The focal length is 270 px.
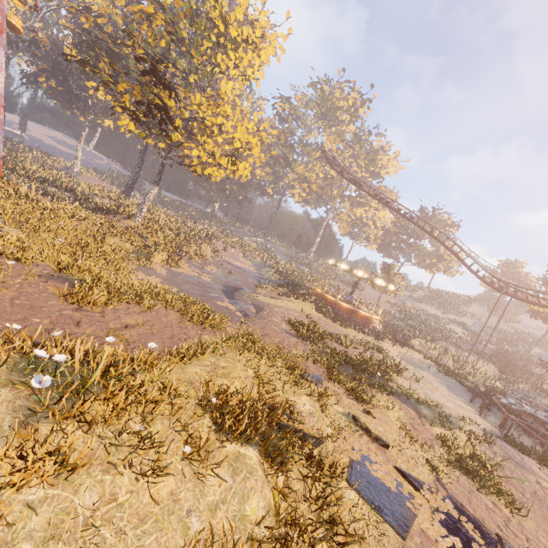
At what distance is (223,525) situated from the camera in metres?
3.73

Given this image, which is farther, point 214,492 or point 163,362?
point 163,362

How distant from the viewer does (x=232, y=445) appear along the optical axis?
5.23 m

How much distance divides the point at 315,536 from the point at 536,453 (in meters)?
13.3

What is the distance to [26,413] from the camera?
388cm

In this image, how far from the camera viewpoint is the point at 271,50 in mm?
21281

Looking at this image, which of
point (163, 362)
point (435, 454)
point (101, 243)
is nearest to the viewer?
point (163, 362)

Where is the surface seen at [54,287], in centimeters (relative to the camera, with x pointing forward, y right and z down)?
(825, -661, 40)

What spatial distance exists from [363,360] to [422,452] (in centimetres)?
614

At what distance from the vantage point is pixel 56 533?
2.95 meters

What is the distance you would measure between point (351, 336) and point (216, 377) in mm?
14427

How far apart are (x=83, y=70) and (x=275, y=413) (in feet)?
135

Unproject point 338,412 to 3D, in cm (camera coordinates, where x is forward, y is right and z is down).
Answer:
(845, 199, 426)

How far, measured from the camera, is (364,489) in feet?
19.7

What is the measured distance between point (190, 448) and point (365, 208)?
71.9 m

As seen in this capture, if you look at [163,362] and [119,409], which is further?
[163,362]

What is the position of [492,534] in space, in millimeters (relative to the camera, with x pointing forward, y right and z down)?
(6258, 4996, 5955)

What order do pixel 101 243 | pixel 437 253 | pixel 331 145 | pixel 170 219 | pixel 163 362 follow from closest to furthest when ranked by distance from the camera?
pixel 163 362 < pixel 101 243 < pixel 170 219 < pixel 437 253 < pixel 331 145

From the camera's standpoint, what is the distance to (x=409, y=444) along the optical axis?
8.24m

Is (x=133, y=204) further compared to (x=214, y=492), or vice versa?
(x=133, y=204)

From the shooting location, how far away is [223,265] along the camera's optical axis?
102 ft

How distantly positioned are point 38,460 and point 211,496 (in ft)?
8.19

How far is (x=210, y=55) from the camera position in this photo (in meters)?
19.8
